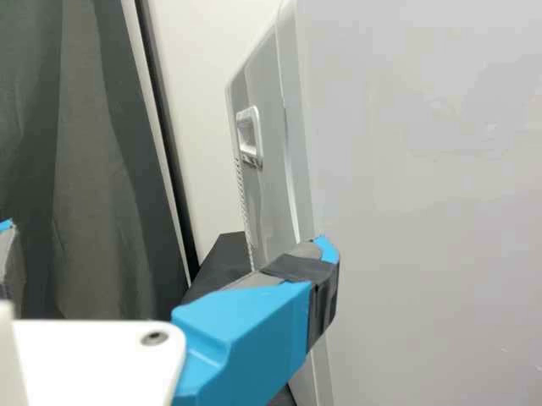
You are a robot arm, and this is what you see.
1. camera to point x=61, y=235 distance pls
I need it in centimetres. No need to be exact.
Maybe 85 cm.
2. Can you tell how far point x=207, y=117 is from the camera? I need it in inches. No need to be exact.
Roughly 38 in from the viewpoint.
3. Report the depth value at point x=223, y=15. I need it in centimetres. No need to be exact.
I'd say 92 cm.
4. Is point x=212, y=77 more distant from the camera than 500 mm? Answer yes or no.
Yes
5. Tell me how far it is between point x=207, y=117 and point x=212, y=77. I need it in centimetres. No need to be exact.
10 cm
